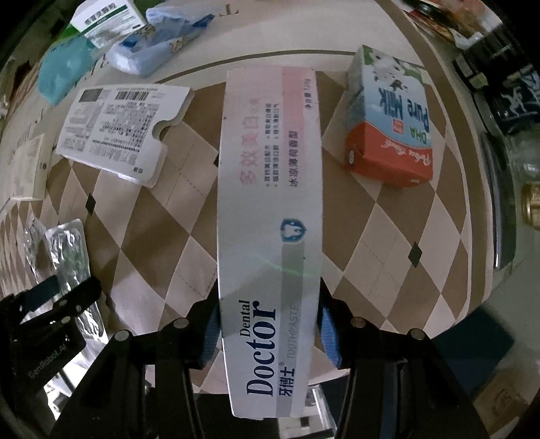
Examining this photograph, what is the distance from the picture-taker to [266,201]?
3.36 inches

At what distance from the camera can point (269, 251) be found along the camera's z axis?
86 millimetres

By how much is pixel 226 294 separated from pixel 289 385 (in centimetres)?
6.3

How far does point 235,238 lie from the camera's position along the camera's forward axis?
0.283ft

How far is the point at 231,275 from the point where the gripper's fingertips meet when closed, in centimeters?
4.8

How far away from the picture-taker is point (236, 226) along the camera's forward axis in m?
0.09

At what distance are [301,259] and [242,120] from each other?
2.61 inches

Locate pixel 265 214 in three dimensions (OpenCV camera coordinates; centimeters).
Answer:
(-0.1, -0.4, 8.6)

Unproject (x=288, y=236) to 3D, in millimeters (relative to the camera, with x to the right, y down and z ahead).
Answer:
(9, 5, 86)

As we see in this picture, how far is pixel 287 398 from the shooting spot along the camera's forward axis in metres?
0.09

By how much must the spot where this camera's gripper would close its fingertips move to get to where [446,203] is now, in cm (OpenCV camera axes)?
(23.1, -6.5, 6.6)

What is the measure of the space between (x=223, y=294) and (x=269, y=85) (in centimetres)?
9.9

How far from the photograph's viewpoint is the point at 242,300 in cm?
8.6

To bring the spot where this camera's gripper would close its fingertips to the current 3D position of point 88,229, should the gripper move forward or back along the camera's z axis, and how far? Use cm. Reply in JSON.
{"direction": "forward", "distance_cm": 5.8}

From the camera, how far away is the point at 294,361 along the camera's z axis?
0.286ft

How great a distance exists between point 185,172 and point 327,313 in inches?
6.85

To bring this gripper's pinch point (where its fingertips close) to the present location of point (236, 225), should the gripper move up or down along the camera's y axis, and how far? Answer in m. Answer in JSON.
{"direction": "up", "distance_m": 0.036}

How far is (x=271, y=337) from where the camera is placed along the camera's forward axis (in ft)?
0.28

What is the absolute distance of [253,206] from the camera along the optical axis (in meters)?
0.09

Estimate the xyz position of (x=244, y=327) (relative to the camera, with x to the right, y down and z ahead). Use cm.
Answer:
(-1.0, 4.7, 8.7)

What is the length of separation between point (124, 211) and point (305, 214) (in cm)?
19.9
